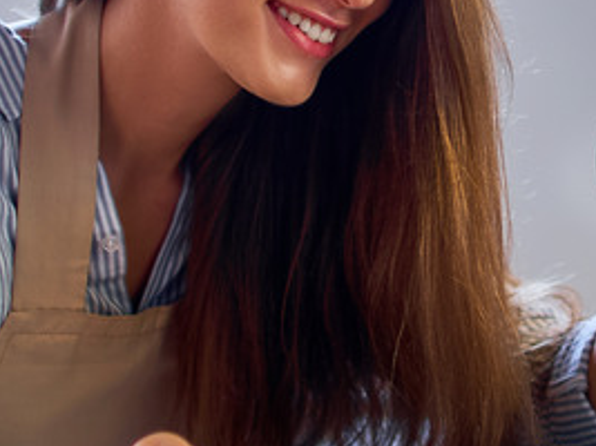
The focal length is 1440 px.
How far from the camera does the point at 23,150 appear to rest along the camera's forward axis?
45.7 inches

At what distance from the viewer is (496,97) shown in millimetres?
1287

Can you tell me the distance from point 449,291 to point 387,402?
0.39ft

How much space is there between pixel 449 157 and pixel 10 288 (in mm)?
380

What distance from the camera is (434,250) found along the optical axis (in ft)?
4.04

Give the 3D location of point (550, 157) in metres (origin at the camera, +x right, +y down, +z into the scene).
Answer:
(0.54, -0.14, 3.04)

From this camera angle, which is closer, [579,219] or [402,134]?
[402,134]

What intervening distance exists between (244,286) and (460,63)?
268 millimetres

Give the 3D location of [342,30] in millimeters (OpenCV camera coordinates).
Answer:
(38, -165, 1230)

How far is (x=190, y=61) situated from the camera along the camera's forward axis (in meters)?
1.26

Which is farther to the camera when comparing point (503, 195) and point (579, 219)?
point (579, 219)

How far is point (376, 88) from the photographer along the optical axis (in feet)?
4.30

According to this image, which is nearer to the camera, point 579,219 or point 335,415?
point 335,415

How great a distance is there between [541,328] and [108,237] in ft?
1.36

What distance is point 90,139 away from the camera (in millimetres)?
1187

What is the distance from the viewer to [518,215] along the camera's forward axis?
3.04m

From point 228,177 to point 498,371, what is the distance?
30 centimetres

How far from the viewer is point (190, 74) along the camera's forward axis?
1.27 metres

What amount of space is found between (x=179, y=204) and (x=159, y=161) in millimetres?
62

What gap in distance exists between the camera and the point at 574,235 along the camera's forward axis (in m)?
3.02

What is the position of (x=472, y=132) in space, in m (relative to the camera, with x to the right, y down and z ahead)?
(0.15, -0.08, 1.27)
